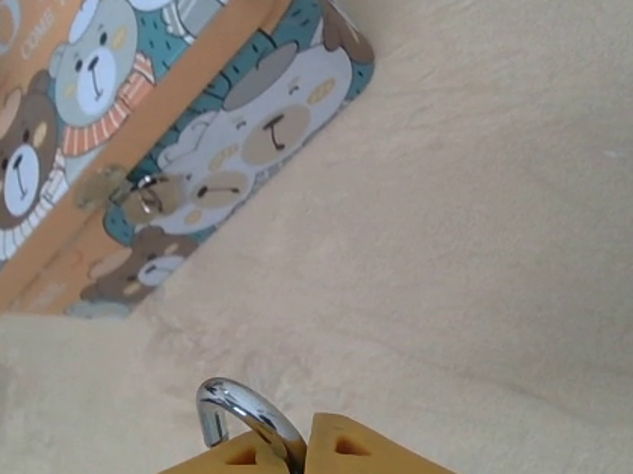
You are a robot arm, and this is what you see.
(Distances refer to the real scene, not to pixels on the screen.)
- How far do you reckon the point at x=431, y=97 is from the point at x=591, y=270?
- approximately 7.5 centimeters
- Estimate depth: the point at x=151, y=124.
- approximately 17.9 centimeters
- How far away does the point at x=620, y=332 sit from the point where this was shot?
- approximately 15.4 centimeters
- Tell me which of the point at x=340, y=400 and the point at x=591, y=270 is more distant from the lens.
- the point at x=340, y=400
